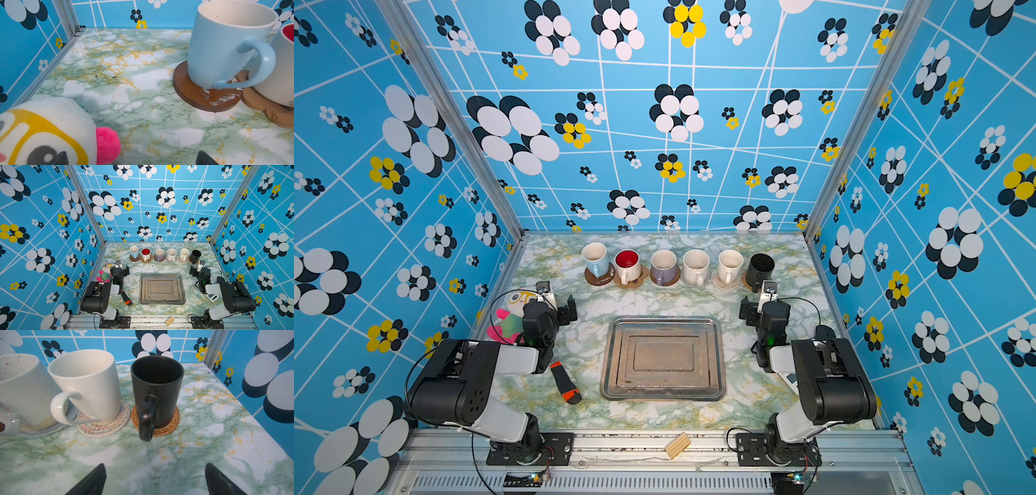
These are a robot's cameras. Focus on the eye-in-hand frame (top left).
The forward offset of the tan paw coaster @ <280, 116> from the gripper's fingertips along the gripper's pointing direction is 8.7 cm.
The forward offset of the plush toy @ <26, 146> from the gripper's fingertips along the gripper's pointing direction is 1.0 cm.
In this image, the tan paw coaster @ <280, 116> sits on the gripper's right.
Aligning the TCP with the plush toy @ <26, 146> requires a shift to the left.
